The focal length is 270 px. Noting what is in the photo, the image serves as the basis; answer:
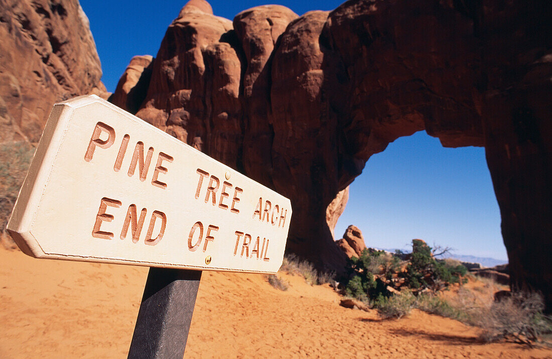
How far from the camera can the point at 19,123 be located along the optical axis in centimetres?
784

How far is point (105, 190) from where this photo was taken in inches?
31.6

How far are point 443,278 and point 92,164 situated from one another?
13.0m

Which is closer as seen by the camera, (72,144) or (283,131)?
(72,144)

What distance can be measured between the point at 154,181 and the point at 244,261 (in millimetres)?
646

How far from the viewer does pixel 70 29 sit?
1102cm

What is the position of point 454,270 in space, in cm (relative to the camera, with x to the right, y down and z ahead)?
(869, 442, 1302)

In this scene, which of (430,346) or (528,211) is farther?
(528,211)

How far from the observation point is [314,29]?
39.6ft

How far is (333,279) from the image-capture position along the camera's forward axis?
35.1ft

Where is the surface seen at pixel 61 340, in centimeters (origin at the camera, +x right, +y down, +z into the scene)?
(-234, 175, 292)

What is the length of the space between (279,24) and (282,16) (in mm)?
736

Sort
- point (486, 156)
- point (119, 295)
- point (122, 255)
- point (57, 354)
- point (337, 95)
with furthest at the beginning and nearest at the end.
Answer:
point (337, 95), point (486, 156), point (119, 295), point (57, 354), point (122, 255)

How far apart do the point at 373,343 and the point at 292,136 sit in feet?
29.6

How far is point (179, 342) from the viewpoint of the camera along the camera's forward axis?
1.14 metres

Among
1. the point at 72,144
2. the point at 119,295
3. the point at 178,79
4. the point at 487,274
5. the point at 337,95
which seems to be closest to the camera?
the point at 72,144

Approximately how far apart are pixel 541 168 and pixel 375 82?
614 cm

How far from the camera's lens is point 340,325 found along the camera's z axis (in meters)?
5.17

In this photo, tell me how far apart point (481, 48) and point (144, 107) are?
15.8 meters

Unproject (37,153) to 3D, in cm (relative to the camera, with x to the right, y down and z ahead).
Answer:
(-64, -7, 71)

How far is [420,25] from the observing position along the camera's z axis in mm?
9117

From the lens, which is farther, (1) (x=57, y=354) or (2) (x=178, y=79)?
(2) (x=178, y=79)

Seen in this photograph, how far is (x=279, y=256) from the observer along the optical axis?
1665mm
